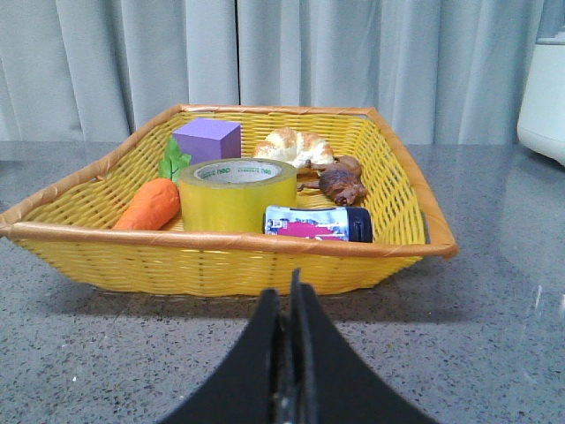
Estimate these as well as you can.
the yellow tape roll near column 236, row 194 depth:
35.9 cm
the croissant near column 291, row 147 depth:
51.0 cm
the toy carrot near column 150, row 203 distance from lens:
38.7 cm
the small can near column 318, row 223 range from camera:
31.1 cm
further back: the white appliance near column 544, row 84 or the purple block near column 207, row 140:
The white appliance
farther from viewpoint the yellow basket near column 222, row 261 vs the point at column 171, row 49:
The point at column 171, row 49
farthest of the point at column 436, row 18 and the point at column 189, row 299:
The point at column 436, row 18
